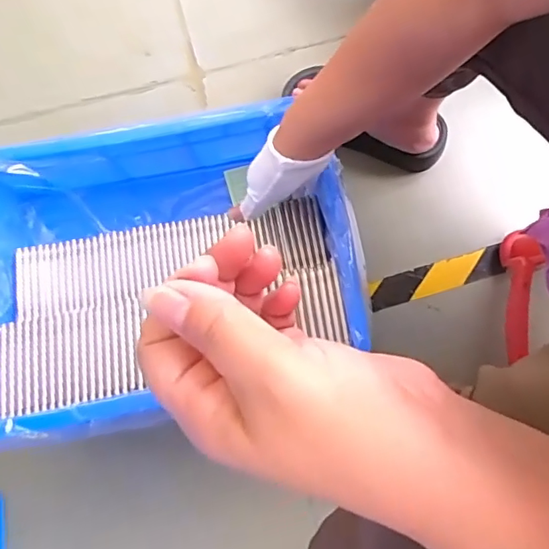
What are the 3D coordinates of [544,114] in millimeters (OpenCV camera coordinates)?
(234, -139, 416)

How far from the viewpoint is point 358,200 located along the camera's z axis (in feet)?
2.445

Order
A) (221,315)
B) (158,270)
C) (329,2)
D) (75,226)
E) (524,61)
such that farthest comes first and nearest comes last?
(329,2) > (75,226) > (158,270) > (524,61) > (221,315)

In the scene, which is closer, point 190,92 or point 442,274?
point 442,274

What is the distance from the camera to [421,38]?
342 mm

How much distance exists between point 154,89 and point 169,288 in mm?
713

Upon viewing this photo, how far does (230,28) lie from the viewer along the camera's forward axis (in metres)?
0.811

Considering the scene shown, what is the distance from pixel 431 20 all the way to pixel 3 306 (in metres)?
0.531

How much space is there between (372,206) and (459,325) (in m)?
0.208

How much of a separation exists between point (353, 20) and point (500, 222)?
1.342 feet

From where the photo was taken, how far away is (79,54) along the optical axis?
0.799m

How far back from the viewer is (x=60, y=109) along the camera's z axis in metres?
0.827

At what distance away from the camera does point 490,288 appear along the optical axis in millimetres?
709

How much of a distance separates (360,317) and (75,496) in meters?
0.513

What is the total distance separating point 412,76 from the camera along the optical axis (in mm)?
372

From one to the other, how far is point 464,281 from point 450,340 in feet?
0.287

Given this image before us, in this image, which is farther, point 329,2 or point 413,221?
point 329,2

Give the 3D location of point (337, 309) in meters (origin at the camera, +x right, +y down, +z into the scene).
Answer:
(0.066, 0.036, 0.534)

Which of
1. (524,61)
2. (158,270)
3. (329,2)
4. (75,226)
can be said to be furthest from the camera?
(329,2)

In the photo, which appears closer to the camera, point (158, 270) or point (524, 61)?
point (524, 61)

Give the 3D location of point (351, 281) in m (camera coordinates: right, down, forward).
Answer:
(0.079, 0.007, 0.523)

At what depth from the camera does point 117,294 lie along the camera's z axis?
602 mm

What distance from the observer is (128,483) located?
31.44 inches
